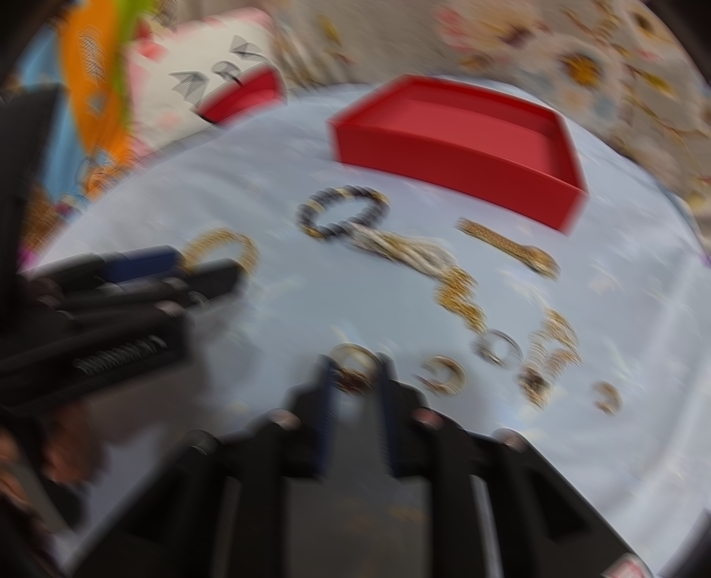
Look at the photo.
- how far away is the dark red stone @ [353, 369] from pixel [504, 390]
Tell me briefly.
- Measured point to point, pixel [504, 390] and the dark red stone @ [353, 369] are 8 centimeters apart.
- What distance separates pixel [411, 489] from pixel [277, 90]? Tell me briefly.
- A straight line from pixel [411, 489] to pixel [277, 90] would be 64 centimeters long.
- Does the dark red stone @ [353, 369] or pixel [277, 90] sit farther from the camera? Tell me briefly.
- Depth comparison of the dark red stone @ [353, 369] and pixel [277, 90]: the farther is pixel [277, 90].
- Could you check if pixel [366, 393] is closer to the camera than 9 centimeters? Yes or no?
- No.
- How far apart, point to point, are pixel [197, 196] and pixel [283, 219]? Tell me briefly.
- The vector from pixel [197, 196] to pixel [283, 219] has a length of 13 centimeters.
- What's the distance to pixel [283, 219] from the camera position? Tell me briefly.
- From the viewpoint of this photo, pixel [283, 219] is 21 centimeters away.
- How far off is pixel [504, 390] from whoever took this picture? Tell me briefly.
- The estimated depth of pixel [504, 390] from the camera is 12 centimeters.
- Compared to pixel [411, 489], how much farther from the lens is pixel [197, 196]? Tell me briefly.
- The difference in camera distance, pixel [197, 196] minus pixel [411, 489], is 15 centimeters.
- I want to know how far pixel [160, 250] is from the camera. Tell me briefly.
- Along the camera's viewing axis, pixel [160, 250] is 15 centimeters out.
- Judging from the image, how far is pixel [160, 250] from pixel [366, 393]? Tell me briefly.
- The actual distance between pixel [160, 250] and pixel [366, 393] is close to 16 centimeters.
